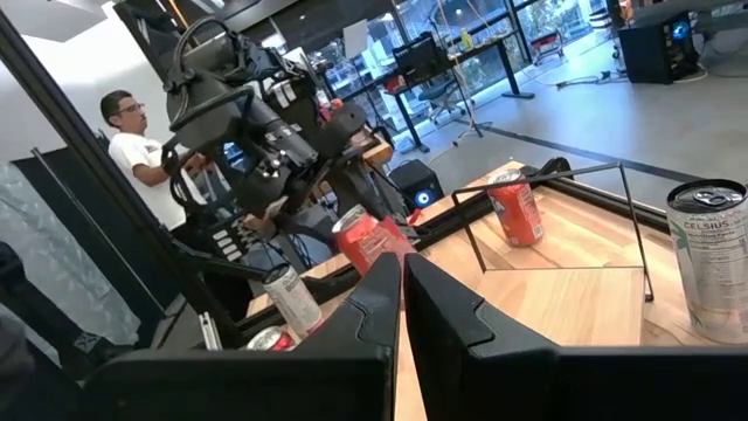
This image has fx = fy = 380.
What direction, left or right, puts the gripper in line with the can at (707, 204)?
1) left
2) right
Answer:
2
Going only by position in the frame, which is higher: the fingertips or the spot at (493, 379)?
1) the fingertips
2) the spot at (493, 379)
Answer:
1
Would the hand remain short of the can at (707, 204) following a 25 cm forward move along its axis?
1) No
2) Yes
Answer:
1
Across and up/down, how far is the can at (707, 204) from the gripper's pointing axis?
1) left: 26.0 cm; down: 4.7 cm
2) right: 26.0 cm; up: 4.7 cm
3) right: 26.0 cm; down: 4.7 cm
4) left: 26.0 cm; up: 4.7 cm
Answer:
3
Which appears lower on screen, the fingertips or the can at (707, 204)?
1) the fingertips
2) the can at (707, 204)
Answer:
1
